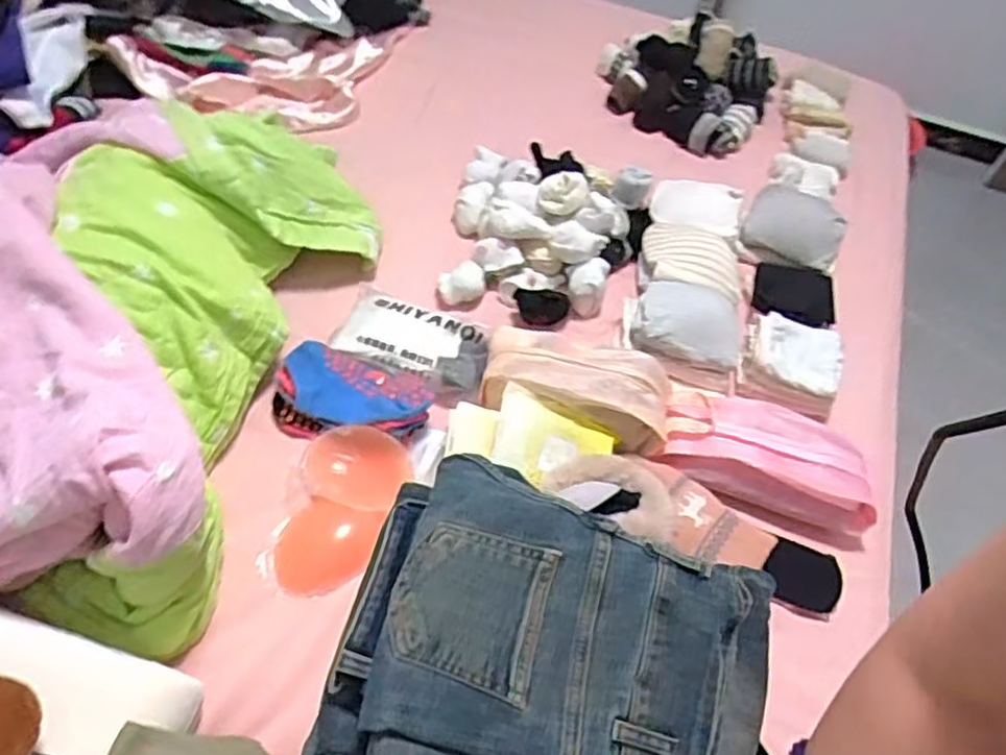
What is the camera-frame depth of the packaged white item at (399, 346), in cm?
88.7
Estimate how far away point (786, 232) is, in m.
1.034
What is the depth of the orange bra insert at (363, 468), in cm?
79.8
